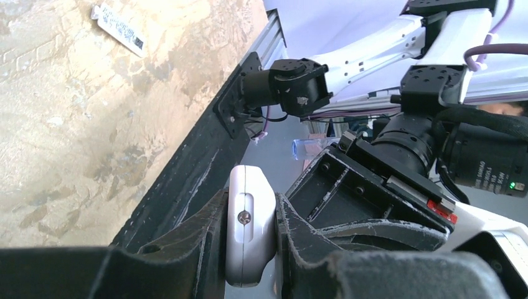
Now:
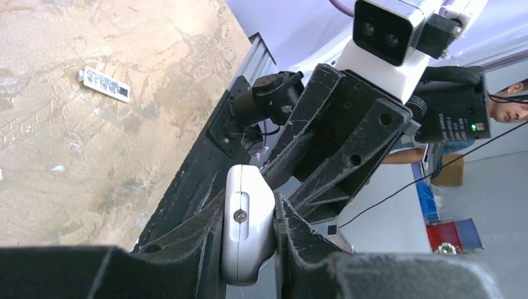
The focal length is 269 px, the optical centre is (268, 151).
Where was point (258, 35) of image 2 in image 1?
[275, 11]
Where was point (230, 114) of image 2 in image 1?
[239, 91]
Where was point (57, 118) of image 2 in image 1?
[61, 59]
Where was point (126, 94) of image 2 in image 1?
[141, 46]
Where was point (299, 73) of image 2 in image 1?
[325, 66]
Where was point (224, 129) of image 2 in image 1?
[231, 107]
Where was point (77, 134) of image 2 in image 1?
[82, 83]
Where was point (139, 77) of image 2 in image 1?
[157, 30]
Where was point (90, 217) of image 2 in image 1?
[84, 183]
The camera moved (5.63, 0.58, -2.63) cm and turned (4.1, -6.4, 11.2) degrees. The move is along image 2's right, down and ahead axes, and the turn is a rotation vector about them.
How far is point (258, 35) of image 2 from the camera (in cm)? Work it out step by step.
Match in image 1: (275, 11)
Lens distortion: small
Corrected for the turn = (275, 11) rotated by (-4.1, 6.4, -11.2) degrees = (280, 32)
Disparity in x = 280 - 258 = 22 px
Pixels from centre = 280 - 268 = 12 px
Depth = (focal length · move right - pixels from centre · move ahead) / disparity = (269 · 5.63 - 12 · (-2.63)) / 22 = (1514.47 - (-31.56)) / 22 = 1546.03 / 22 = 70.3 cm
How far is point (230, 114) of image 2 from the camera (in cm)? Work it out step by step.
Match in image 1: (239, 91)
Lens distortion: small
Corrected for the turn = (239, 91) rotated by (-4.1, 6.4, -11.2) degrees = (260, 115)
Disparity in x = 260 - 230 = 30 px
Pixels from centre = 260 - 268 = -8 px
Depth = (focal length · move right - pixels from centre · move ahead) / disparity = (269 · 5.63 - (-8) · (-2.63)) / 30 = (1514.47 - 21.04) / 30 = 1493.43 / 30 = 49.8 cm
